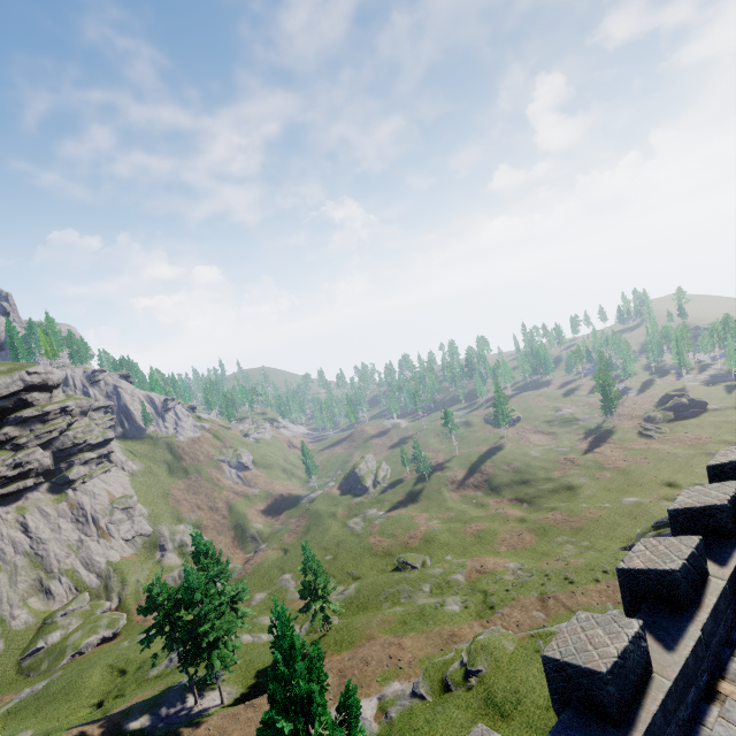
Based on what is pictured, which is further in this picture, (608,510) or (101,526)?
(101,526)

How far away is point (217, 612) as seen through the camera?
1281 inches

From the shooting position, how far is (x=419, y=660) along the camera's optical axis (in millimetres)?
32969

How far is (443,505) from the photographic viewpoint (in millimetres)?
73125

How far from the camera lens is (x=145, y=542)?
70.2m

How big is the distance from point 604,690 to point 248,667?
43706 mm

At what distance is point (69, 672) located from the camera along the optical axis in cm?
4525

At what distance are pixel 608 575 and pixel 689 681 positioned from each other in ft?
133

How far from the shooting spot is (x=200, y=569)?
3797 centimetres

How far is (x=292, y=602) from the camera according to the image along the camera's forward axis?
52812 mm

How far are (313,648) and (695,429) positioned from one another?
9054 centimetres

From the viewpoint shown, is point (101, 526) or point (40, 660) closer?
point (40, 660)

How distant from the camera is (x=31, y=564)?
5716 centimetres

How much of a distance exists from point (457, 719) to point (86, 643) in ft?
177

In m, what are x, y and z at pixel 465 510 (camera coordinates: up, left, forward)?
(-26.70, -18.27, 69.19)

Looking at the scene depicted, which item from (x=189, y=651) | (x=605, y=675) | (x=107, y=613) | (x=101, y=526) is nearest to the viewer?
(x=605, y=675)

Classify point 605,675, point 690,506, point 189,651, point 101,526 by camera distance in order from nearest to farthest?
point 605,675 → point 690,506 → point 189,651 → point 101,526

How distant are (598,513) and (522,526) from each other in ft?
35.5

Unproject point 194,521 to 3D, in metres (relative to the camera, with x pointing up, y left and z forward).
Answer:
(-32.49, 36.63, 77.88)

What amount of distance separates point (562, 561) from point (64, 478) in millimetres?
82207

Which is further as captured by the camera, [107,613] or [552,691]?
[107,613]

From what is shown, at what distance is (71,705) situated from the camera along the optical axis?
130 feet

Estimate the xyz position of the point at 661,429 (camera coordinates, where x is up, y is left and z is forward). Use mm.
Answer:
(-12685, -60581, 75875)
